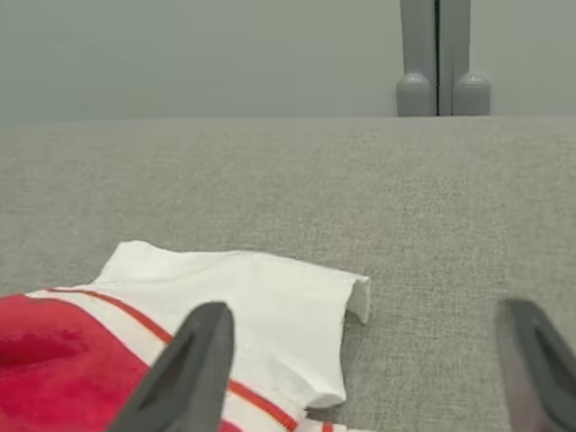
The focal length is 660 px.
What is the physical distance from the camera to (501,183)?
1.128ft

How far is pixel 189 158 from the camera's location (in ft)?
1.355

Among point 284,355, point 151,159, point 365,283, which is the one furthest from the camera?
point 151,159

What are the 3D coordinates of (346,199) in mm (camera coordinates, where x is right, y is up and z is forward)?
(31, 8, 348)

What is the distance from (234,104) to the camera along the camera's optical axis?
2.764 feet

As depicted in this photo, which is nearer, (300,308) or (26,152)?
(300,308)

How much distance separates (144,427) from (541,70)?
2.361 ft

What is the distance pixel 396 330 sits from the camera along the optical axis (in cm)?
26.6

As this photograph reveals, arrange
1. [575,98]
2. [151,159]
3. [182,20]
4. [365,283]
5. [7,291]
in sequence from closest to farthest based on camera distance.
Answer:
[365,283]
[7,291]
[151,159]
[575,98]
[182,20]

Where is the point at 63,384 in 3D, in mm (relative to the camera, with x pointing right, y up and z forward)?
(-80, -61, 240)

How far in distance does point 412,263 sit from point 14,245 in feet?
0.681

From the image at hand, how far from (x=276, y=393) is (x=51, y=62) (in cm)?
76.2

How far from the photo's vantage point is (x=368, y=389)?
0.244 metres

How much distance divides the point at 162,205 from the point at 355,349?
155 millimetres

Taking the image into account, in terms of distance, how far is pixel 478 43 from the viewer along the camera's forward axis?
0.717 metres

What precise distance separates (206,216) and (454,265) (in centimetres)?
13.3

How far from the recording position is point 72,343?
0.245m

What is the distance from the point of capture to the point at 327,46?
77.0 cm

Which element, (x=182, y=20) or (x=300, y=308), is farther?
(x=182, y=20)

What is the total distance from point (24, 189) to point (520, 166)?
0.941ft

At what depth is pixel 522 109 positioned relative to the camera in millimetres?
745

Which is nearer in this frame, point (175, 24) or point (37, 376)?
point (37, 376)

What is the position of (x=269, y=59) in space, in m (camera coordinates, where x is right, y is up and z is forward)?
(-0.020, 0.181, 0.795)
